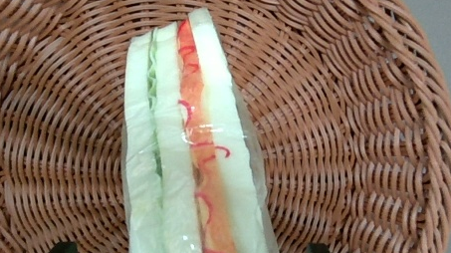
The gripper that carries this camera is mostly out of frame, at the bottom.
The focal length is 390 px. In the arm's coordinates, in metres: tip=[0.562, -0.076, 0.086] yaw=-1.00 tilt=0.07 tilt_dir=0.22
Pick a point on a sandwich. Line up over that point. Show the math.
Sandwich: pixel (191, 200)
Going straight down, the gripper lands at: (195, 249)
Error right in the picture: about 0.000 m
Error up in the picture: about 0.028 m
Picture right, in the arm's axes = (cos(yaw), sin(yaw)) = (cos(-1.00), sin(-1.00)) = (0.540, -0.841)
Picture up, in the arm's axes = (-sin(yaw), cos(yaw)) = (0.841, 0.540)
Move = error right * picture right + error up * picture up = 0.000 * (0.540, -0.841) + 0.028 * (0.841, 0.540) = (0.024, 0.015) m
Goal = tip + move = (0.562, -0.076) + (0.024, 0.015) = (0.586, -0.061) m
Length of the move = sqrt(0.024^2 + 0.015^2) = 0.028 m
Lined up before moving (within 0.02 m)? 0.028 >= 0.02, so no
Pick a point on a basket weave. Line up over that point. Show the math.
Basket weave: pixel (350, 81)
Going straight down, the gripper lands at: (195, 249)
Error right in the picture: about 0.088 m
Error up in the picture: about 0.071 m
Picture right, in the arm's axes = (cos(yaw), sin(yaw)) = (cos(-1.00), sin(-1.00)) = (0.540, -0.841)
Picture up, in the arm's axes = (-sin(yaw), cos(yaw)) = (0.841, 0.540)
Move = error right * picture right + error up * picture up = 0.088 * (0.540, -0.841) + 0.071 * (0.841, 0.540) = (0.107, -0.036) m
Goal = tip + move = (0.562, -0.076) + (0.107, -0.036) = (0.669, -0.112) m
Length of the move = sqrt(0.107^2 + (-0.036)^2) = 0.113 m
Lined up before moving (within 0.02 m)? 0.113 >= 0.02, so no
